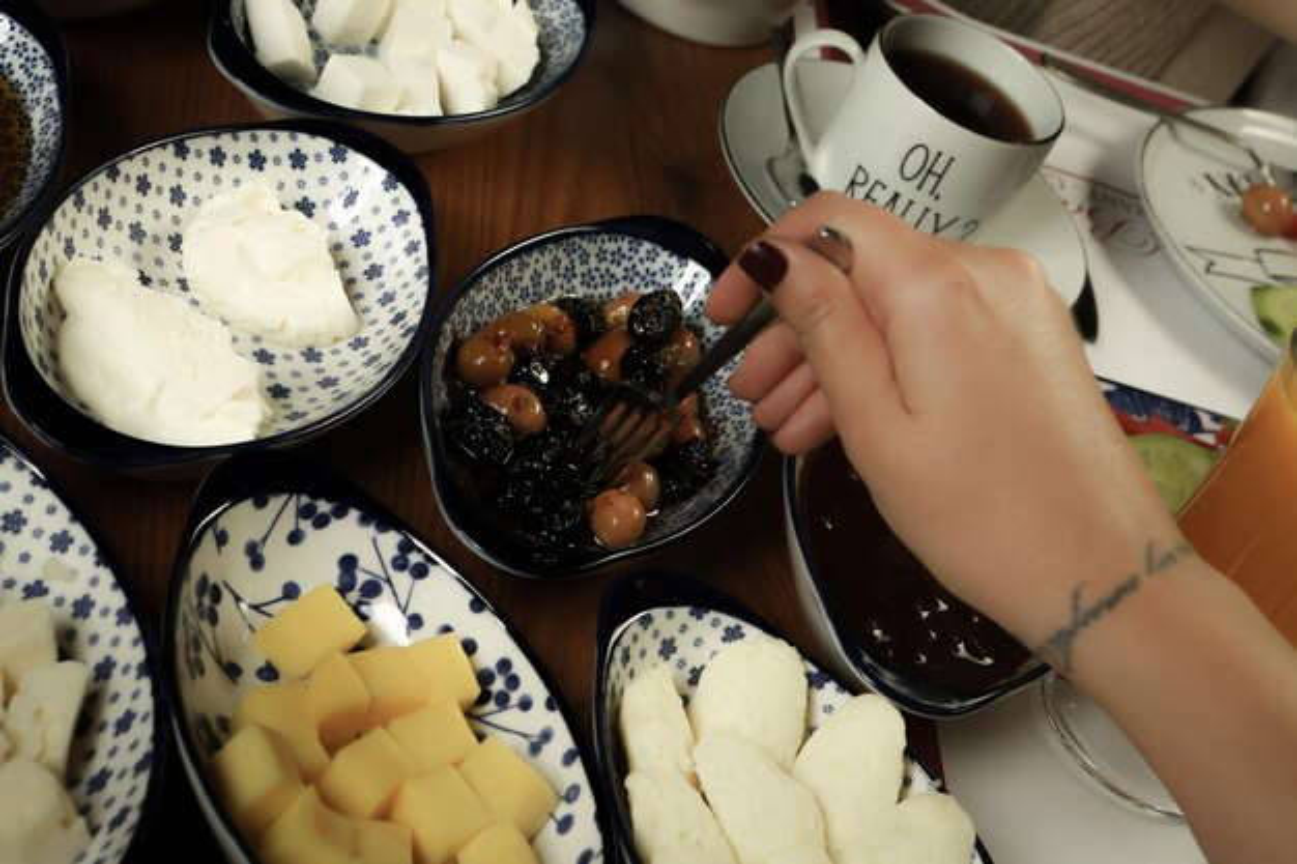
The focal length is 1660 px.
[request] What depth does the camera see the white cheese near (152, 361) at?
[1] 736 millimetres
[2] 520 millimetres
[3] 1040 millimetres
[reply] [2] 520 millimetres
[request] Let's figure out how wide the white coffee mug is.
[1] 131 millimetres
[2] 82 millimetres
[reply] [2] 82 millimetres
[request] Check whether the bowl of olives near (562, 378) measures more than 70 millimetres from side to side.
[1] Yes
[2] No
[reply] [1] Yes
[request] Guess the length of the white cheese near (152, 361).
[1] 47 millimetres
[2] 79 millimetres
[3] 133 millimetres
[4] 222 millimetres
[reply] [2] 79 millimetres
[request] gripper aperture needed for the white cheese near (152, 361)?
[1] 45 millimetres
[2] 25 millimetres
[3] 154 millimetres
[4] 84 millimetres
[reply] [1] 45 millimetres
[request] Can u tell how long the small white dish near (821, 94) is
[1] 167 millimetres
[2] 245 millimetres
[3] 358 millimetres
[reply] [1] 167 millimetres
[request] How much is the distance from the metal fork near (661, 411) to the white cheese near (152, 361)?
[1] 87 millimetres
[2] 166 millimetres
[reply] [2] 166 millimetres
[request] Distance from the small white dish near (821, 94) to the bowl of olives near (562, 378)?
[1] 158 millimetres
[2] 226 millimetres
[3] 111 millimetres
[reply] [2] 226 millimetres
